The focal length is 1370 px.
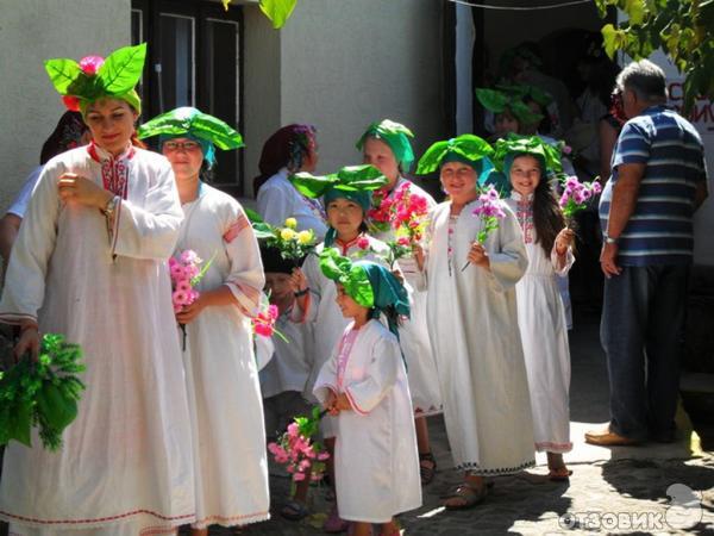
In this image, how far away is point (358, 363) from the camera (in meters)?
5.91

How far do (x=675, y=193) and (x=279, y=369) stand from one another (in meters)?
2.60

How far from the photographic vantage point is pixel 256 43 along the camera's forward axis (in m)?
9.13

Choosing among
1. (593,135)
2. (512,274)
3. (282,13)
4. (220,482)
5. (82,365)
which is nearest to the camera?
(282,13)

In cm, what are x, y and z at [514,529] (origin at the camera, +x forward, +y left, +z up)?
(646, -74, -123)

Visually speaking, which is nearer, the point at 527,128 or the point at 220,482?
the point at 220,482

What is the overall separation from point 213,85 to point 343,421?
3739 mm

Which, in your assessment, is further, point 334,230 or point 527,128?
point 527,128

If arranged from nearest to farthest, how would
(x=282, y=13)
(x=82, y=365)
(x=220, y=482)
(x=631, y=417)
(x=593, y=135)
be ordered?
(x=282, y=13) < (x=82, y=365) < (x=220, y=482) < (x=631, y=417) < (x=593, y=135)

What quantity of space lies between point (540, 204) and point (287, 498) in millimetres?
2072

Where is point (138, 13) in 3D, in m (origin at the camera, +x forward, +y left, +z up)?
(8.48, 1.35, 1.57)

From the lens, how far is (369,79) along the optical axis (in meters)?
9.84

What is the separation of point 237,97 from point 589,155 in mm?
3801

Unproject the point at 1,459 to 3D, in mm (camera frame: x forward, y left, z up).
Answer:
(5988, 1550, -833)

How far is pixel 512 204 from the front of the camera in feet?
24.2

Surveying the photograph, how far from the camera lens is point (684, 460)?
777 centimetres

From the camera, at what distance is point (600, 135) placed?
11.0 metres

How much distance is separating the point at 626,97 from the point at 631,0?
2.34 meters

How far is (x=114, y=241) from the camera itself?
5.06 meters

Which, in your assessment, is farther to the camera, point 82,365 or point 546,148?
point 546,148

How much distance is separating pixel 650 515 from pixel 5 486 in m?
3.14

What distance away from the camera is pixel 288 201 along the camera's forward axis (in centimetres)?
743

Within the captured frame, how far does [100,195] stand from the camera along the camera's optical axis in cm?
505
